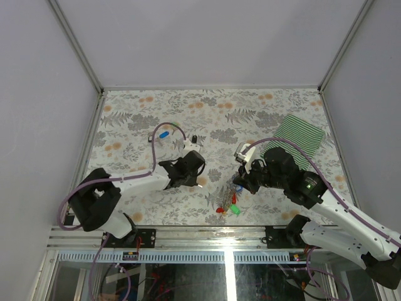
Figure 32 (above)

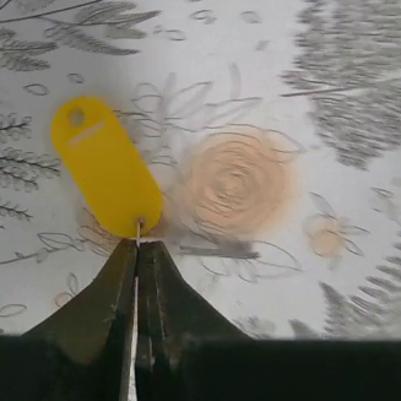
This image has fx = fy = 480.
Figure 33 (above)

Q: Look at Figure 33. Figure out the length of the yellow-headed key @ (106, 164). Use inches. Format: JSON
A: {"answer_in": 2.0}
